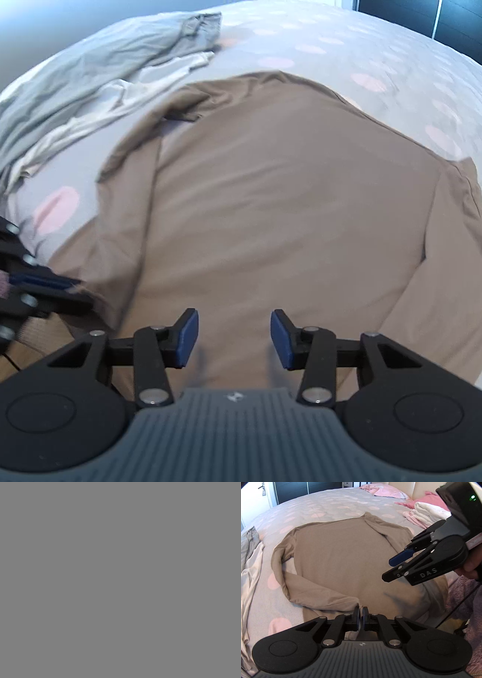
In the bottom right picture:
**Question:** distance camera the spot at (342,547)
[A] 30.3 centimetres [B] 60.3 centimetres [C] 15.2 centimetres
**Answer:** A

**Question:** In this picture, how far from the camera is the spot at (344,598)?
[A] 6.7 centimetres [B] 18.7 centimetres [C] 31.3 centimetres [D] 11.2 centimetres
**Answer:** B

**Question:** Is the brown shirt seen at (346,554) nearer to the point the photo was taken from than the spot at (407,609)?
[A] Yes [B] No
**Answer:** B

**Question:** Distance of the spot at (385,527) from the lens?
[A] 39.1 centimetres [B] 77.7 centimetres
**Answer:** A

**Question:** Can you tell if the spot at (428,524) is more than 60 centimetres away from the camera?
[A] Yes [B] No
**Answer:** B

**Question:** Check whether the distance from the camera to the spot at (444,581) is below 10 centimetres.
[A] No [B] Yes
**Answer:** A

